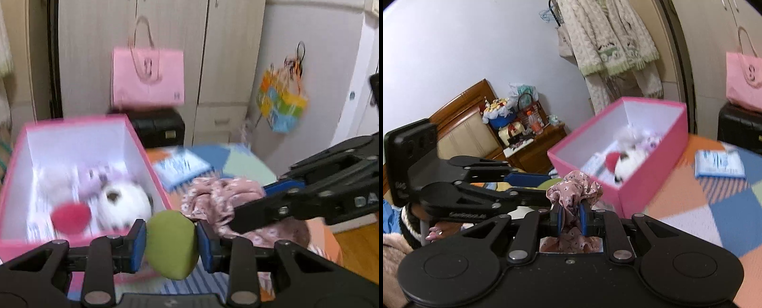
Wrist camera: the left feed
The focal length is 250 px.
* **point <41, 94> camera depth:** 114.2 cm
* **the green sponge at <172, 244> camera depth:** 14.5 cm
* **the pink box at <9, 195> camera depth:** 25.8 cm
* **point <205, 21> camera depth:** 110.3 cm
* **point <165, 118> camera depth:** 108.1 cm
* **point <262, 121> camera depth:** 136.6 cm
